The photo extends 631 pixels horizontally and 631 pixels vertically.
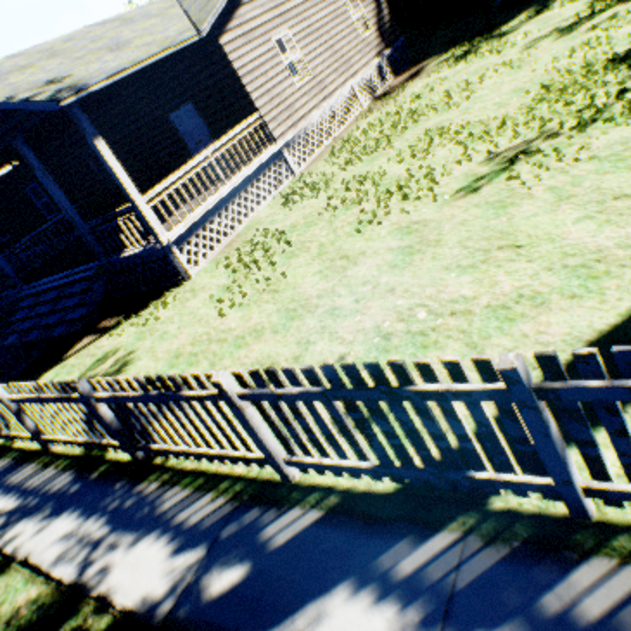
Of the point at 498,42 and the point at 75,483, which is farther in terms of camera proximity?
the point at 498,42

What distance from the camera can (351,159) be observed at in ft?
44.8

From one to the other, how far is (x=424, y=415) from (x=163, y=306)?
849cm

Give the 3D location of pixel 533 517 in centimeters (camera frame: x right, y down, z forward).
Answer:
(139, 126, 384)

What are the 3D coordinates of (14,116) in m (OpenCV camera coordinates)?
(-6.55, -4.34, 11.25)

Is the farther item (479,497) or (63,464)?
(63,464)

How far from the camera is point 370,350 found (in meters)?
6.44

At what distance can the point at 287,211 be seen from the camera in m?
12.8

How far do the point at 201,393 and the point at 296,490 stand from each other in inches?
46.7

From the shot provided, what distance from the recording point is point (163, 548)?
535cm

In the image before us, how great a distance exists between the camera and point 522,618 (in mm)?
3397

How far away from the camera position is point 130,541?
18.6ft

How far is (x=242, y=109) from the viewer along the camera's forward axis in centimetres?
1459

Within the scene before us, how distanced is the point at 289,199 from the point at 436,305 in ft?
25.3

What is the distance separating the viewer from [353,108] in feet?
64.7

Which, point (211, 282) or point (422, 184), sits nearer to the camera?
point (422, 184)

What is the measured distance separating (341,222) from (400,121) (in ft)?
17.9

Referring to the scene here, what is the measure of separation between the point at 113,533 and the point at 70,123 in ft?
47.7

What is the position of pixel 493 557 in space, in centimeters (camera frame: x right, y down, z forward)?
(110, 147, 375)

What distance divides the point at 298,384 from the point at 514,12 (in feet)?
66.7

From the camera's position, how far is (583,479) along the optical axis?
3.96 meters

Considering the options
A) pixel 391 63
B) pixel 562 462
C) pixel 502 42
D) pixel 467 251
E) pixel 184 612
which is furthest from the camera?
pixel 391 63

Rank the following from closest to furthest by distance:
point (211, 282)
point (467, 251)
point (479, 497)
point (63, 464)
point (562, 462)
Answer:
point (562, 462) → point (479, 497) → point (467, 251) → point (63, 464) → point (211, 282)
